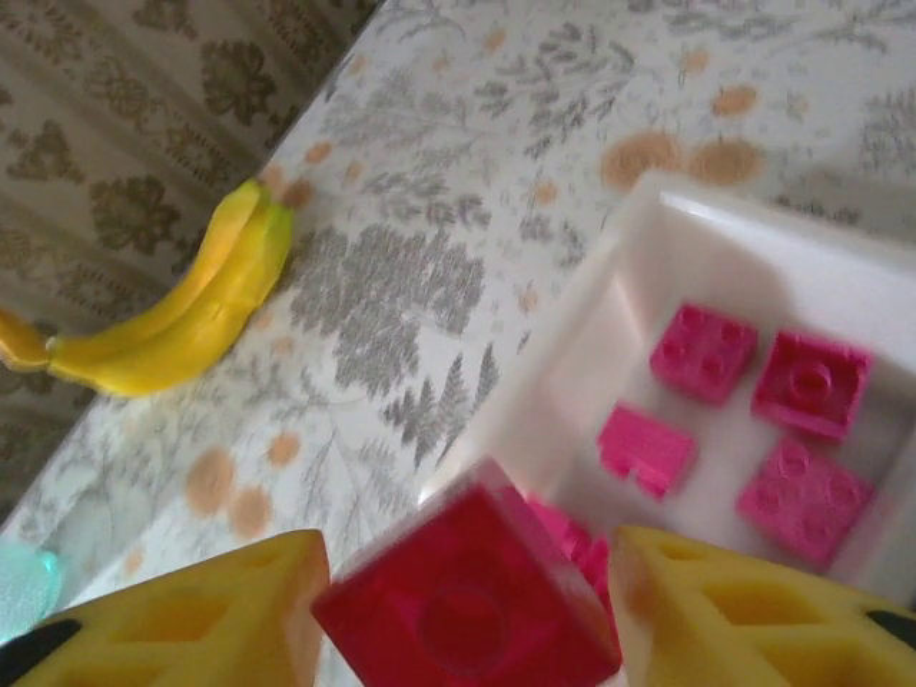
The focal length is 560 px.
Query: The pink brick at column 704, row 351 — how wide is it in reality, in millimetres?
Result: About 34 millimeters.
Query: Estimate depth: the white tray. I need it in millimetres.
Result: About 196 millimeters.
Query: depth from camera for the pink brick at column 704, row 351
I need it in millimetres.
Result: About 222 millimeters.
